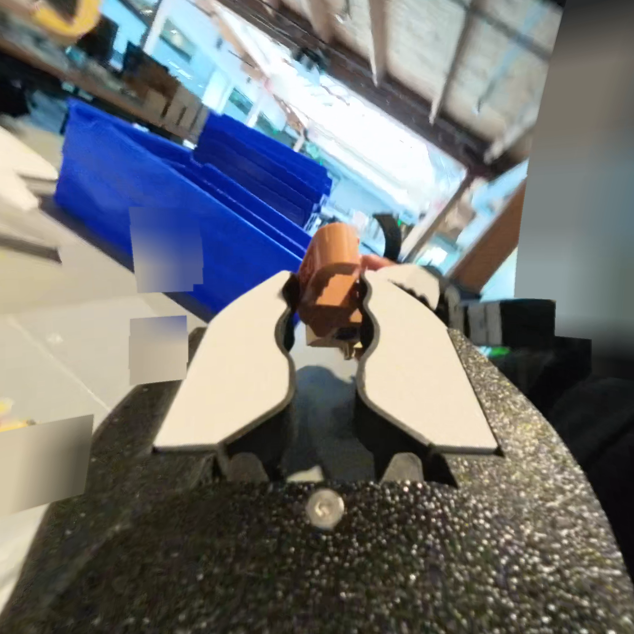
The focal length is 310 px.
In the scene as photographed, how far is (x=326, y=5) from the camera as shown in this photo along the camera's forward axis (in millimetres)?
4654

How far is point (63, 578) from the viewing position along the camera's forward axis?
0.160 feet

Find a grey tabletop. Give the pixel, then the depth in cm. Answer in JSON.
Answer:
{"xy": [43, 333], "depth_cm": 19.0}

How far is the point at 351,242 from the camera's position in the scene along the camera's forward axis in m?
0.109

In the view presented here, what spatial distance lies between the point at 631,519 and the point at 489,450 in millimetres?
264

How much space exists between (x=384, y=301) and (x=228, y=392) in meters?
0.058

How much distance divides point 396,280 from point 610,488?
0.233 meters

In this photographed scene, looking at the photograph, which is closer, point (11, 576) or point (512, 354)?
point (11, 576)

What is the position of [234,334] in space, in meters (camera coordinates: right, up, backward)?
(-0.024, -0.005, -0.092)

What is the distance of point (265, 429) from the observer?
0.070 meters

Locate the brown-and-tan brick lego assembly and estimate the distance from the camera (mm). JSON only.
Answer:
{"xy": [331, 290], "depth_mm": 114}

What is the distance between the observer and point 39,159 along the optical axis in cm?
38.4

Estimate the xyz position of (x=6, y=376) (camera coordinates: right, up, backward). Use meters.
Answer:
(-0.152, -0.028, -0.160)

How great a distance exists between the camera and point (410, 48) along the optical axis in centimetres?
427.5

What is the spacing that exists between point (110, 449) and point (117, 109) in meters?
2.432

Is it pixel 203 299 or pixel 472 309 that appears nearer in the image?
pixel 472 309

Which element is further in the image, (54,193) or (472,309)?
(54,193)

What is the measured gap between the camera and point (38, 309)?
0.666 ft

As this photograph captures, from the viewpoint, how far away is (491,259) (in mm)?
1559
